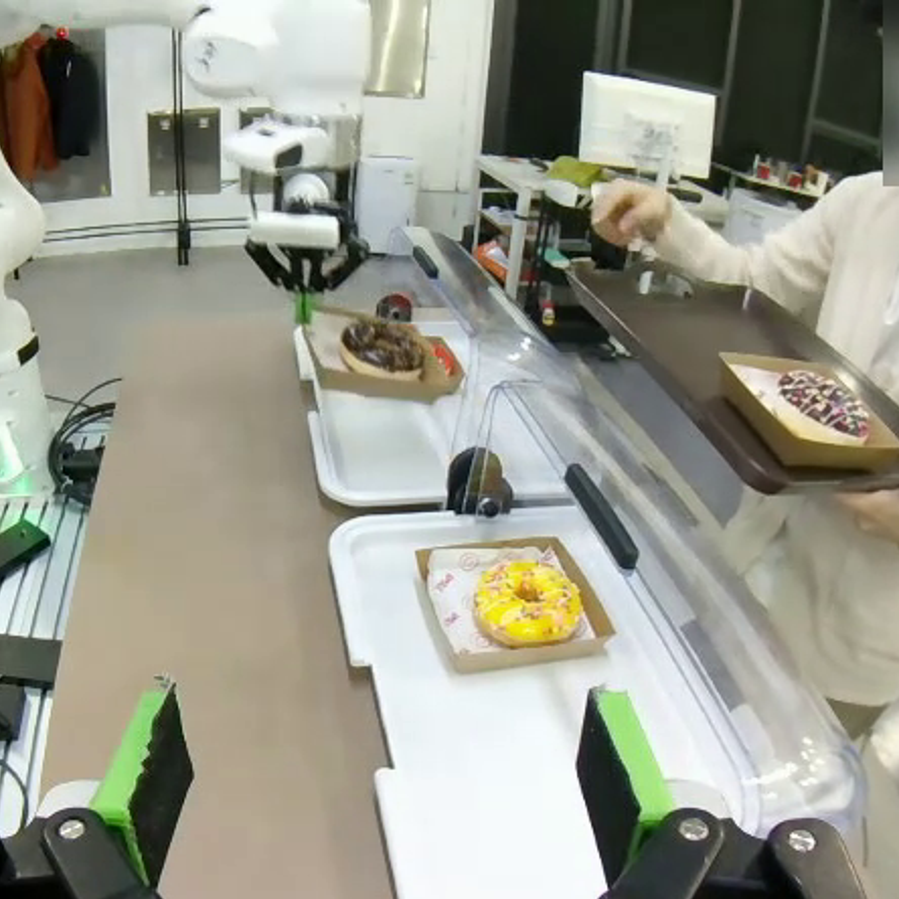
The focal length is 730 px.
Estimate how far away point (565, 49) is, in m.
3.248
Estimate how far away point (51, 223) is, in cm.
381.0
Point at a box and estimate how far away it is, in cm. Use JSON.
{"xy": [499, 659], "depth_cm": 57.4}
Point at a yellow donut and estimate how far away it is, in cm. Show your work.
Pixel: (525, 602)
Edges: (474, 604), (582, 604)
Apparent size = 582 − 474 = 108 px
Actual size ≈ 9.3 cm
Depth = focal length × actual size ÷ apparent size = 730 × 9.3 ÷ 108 = 62.9 cm
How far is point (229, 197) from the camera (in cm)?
384.8
